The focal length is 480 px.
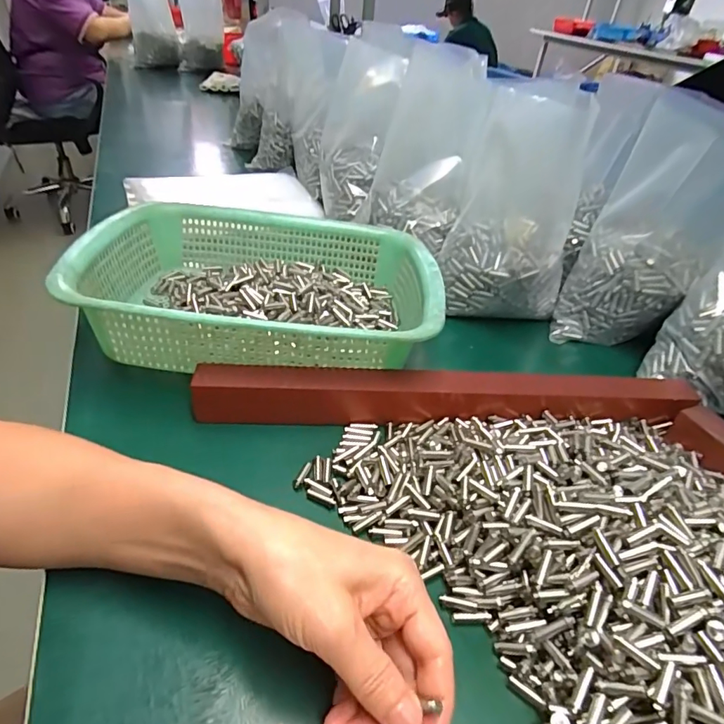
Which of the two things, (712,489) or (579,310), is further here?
(579,310)

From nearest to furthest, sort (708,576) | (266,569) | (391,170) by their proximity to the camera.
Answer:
1. (266,569)
2. (708,576)
3. (391,170)

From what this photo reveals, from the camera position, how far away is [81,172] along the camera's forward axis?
2388 millimetres

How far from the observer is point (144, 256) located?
18.81 inches

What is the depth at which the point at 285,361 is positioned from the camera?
1.207 feet

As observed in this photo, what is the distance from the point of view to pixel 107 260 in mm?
414

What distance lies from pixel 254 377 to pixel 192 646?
17.4 centimetres

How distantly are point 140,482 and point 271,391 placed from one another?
0.12 metres

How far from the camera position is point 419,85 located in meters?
0.50

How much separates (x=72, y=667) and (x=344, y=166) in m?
0.59

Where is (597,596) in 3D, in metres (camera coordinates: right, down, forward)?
(0.120, 0.120, 0.245)

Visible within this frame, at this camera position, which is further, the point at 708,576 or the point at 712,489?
the point at 712,489

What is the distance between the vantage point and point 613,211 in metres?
0.48

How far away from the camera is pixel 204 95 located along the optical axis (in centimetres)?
134.2

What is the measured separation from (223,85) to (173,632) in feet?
4.56

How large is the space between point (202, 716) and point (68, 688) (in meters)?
0.07

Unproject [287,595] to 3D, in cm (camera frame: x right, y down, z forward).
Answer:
(-3.0, 9.6, 19.6)

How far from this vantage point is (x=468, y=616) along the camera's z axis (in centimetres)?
26.5

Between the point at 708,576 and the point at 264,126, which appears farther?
the point at 264,126

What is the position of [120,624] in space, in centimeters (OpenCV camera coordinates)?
(-12.5, 13.6, 24.9)

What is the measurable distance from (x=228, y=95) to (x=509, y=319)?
1.17 metres

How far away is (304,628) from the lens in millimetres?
195

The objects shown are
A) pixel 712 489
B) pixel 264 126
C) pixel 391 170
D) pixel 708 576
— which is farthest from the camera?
pixel 264 126
